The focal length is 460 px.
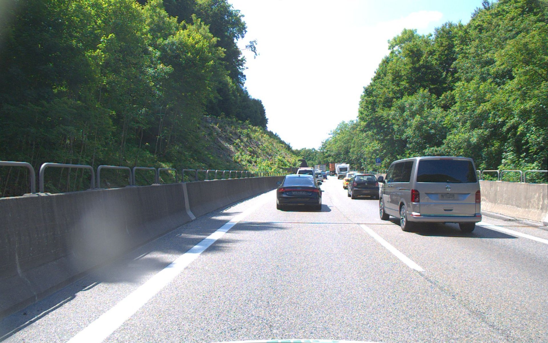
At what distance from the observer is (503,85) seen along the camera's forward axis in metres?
31.1

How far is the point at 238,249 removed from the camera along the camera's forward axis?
930 centimetres

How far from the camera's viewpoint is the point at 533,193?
1524 cm

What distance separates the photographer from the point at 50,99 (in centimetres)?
2719

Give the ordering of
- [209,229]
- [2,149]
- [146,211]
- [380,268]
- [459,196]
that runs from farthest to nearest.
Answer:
[2,149] > [209,229] > [459,196] > [146,211] > [380,268]

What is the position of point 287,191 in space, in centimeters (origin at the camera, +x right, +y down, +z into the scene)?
(37, 86, 1813)

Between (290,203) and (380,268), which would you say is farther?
(290,203)

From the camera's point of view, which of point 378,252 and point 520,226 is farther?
point 520,226

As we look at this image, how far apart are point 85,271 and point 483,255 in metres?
6.97

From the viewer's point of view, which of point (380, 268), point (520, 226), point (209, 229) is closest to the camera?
point (380, 268)

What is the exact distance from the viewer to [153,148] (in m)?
59.9

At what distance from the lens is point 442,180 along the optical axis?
11392 millimetres

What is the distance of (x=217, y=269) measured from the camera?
23.8 ft

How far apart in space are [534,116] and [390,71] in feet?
122

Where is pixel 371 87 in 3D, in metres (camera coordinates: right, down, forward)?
(13.86, -11.60, 68.76)

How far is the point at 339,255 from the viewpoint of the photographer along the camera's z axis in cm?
866

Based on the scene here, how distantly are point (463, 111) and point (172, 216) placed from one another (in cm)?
2896

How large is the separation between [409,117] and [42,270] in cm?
5029

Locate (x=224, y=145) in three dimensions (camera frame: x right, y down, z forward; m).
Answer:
(-9.18, -3.79, 78.70)

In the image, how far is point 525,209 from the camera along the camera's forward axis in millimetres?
15672

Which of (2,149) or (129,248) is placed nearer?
(129,248)

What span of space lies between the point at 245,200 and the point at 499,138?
2312 cm

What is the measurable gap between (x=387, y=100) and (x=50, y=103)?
152ft
